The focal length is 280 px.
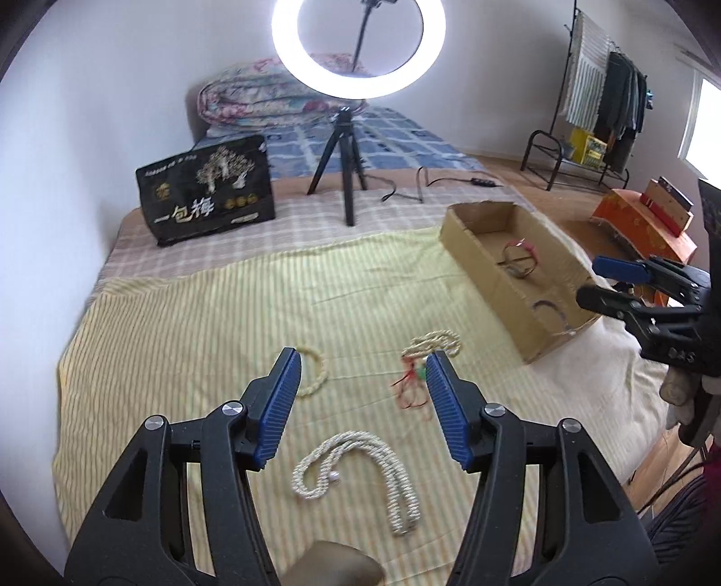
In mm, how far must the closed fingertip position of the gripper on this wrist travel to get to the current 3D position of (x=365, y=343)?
171

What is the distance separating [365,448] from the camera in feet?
0.719

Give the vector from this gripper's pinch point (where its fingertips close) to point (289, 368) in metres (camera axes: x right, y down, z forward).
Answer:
(-0.028, -0.002, -0.028)

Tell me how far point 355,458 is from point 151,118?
2.948 ft

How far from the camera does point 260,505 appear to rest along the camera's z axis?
0.564 ft

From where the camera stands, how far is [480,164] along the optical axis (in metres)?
0.784

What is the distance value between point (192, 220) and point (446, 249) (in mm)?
418

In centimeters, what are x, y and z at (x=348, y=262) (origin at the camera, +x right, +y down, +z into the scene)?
(-1.8, -3.2, 38.9)

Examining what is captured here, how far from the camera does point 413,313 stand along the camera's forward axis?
332 mm

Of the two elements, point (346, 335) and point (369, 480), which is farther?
point (346, 335)

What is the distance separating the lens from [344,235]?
0.431 m

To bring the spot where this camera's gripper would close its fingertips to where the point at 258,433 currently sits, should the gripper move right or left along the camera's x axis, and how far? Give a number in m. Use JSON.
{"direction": "left", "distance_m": 0.029}

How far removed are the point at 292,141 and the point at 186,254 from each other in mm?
621

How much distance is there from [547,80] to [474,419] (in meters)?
2.553

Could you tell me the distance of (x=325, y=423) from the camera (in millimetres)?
236

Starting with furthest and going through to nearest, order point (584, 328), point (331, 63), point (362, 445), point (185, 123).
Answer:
point (331, 63)
point (185, 123)
point (584, 328)
point (362, 445)

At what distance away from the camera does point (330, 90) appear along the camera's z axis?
1.129ft

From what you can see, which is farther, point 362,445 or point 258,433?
point 362,445

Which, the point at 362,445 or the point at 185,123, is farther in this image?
the point at 185,123

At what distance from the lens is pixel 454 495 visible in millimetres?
187

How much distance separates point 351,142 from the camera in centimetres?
42.3

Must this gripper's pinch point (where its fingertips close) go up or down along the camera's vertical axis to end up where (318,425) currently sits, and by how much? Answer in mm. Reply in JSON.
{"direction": "down", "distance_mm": 96}

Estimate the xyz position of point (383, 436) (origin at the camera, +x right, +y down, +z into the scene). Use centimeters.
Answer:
(2.1, 14.1, 23.0)

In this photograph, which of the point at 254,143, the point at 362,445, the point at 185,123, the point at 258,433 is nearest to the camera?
the point at 258,433

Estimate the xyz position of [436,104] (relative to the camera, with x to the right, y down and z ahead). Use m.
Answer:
(0.491, -1.182, 1.497)

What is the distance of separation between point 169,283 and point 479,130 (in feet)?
6.875

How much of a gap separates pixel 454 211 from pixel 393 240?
0.352 ft
